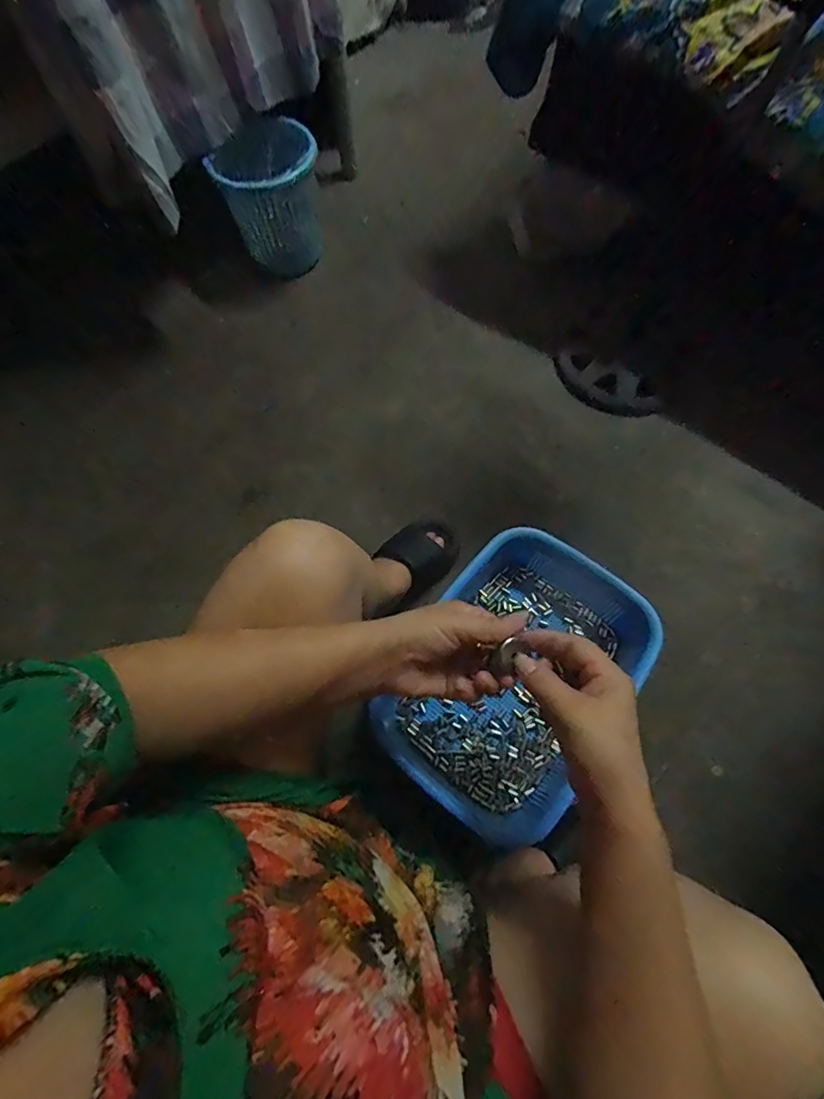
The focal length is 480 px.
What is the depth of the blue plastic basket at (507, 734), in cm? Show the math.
Endpoints: (598, 563), (436, 805)
Real size ≈ 31.4 cm
Size in the image = sqrt((598 - 436)^2 + (805 - 563)^2) = 291 px
Distance from the camera = focal length * real size / size in the image = 480 * 31.4 / 291 = 51.8 cm
